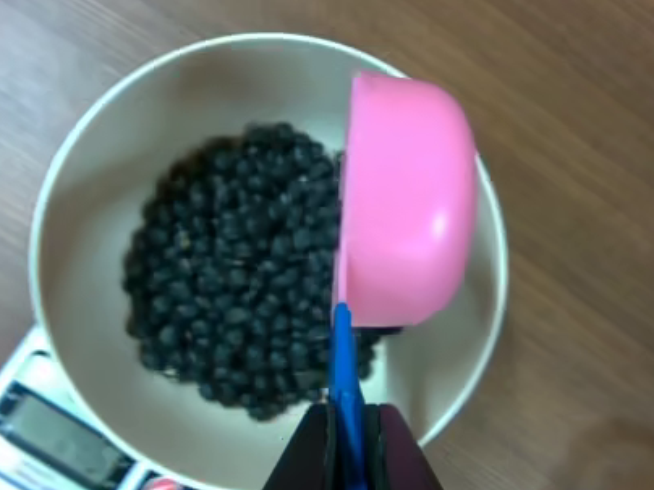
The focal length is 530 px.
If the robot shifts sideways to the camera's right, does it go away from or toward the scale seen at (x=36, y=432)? Away from
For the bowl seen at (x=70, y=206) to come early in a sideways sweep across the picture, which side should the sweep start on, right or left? Left
